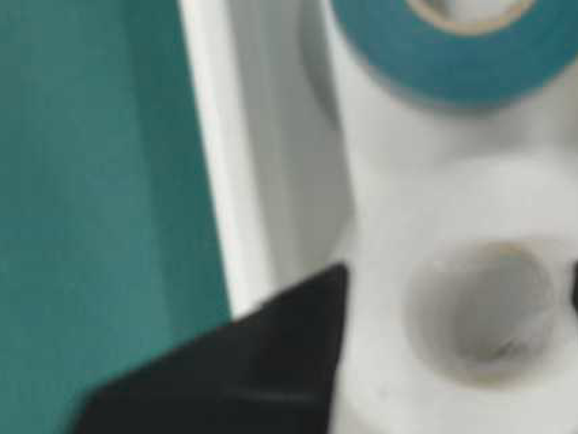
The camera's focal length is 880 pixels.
From the viewpoint of this photo, the white tape roll at pixel (488, 321) is 0.233 metres away.
Out of point (108, 12) and point (95, 412), closest to the camera is point (95, 412).
The estimated depth of point (313, 222) from the camera is 0.235 metres.
In this image, the depth of point (468, 53) is roughly 0.217 metres.
